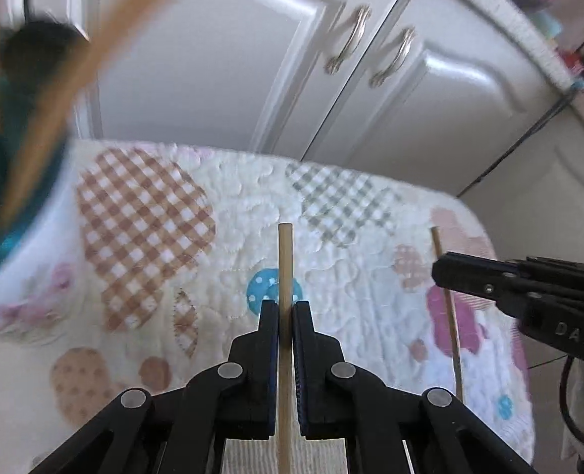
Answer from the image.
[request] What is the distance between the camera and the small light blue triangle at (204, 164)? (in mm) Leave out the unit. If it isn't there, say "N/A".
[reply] N/A
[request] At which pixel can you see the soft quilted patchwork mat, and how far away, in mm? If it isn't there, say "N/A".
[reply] (236, 190), 249 millimeters
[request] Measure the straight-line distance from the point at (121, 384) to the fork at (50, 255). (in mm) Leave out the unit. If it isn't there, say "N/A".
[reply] N/A
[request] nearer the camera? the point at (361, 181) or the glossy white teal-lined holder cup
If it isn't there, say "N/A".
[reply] glossy white teal-lined holder cup
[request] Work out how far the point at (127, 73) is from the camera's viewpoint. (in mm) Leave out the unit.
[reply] 323
